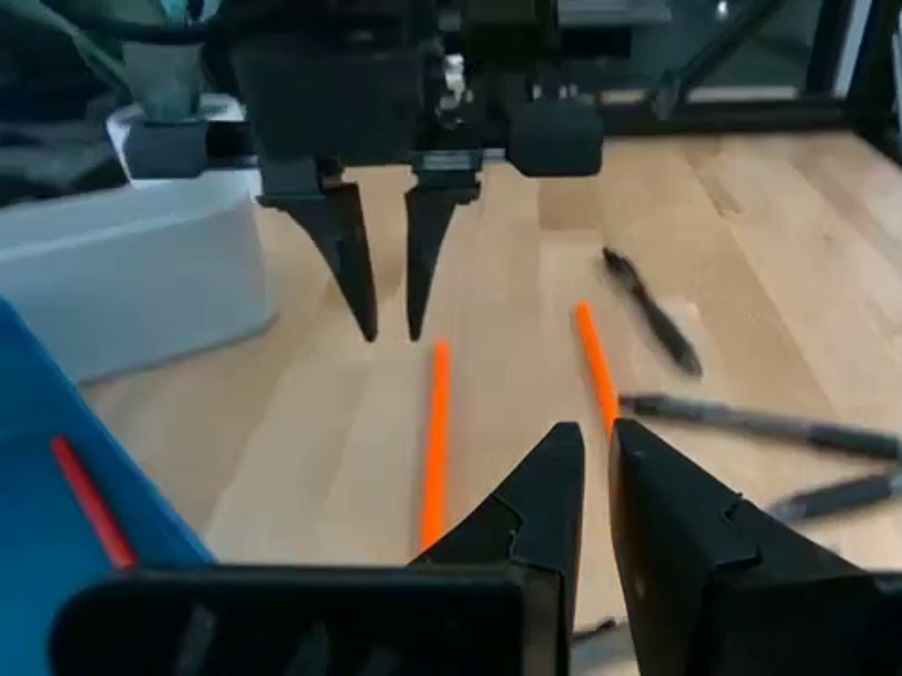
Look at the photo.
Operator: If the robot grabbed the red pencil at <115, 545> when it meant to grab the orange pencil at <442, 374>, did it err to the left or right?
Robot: left
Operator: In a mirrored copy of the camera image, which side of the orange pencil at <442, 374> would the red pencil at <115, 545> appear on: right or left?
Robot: right
